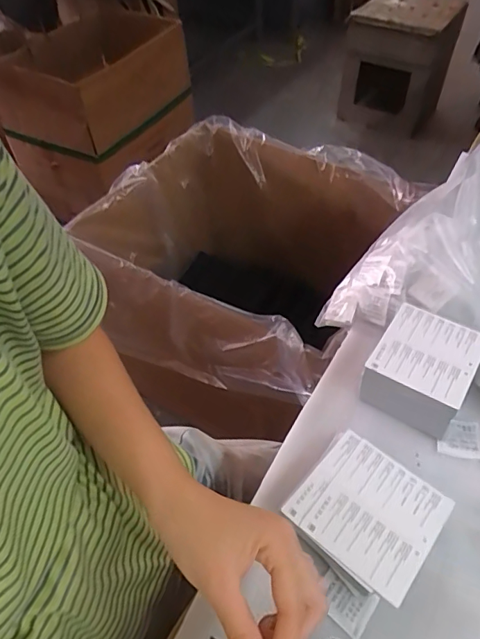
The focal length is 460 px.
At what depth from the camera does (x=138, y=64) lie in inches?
72.24

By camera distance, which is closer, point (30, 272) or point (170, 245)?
point (30, 272)

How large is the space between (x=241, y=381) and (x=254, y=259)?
0.562m

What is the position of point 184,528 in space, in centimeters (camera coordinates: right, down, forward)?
(-3.5, 13.1, 29.2)

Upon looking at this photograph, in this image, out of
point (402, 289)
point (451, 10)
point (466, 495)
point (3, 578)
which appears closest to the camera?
point (3, 578)

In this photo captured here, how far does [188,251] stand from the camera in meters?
1.354

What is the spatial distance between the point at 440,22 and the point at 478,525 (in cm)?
208.6

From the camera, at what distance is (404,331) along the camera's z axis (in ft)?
1.570

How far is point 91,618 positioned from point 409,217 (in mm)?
534

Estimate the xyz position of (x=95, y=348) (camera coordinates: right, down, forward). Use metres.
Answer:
(-0.125, 0.025, 0.402)

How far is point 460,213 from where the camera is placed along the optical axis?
53.1 cm

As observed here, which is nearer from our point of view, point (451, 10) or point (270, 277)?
point (270, 277)

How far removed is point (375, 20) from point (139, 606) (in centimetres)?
227.6

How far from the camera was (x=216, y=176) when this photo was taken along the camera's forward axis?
4.065ft

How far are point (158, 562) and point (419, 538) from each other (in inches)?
8.85

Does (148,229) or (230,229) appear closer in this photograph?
(148,229)

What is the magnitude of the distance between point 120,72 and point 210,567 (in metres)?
2.028

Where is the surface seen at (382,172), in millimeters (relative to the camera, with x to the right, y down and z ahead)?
(318, -329, 1036)

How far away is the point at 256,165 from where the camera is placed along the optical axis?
117.4 centimetres

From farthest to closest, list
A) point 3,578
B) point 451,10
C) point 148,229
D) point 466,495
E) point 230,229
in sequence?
1. point 451,10
2. point 230,229
3. point 148,229
4. point 466,495
5. point 3,578

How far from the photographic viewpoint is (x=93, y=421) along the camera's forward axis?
1.149 ft

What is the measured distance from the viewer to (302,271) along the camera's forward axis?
127.0cm

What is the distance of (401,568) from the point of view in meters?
0.360
